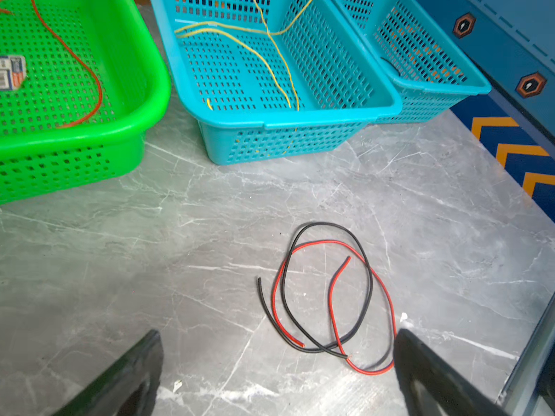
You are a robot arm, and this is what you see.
Question: To reach the teal basket located at (230, 94), which way would the small label located at (3, 68) need to slide across the image, right or left?
1. right
2. left
Answer: 1

Question: Which vertical direction, in this photo, should the gripper move to put distance between itself and the small label located at (3, 68)?
1. down
2. up
Answer: 1

Question: Would going 20 inches forward take the gripper's fingertips beyond the teal basket located at (230, 94)?
1. Yes
2. No
Answer: 1

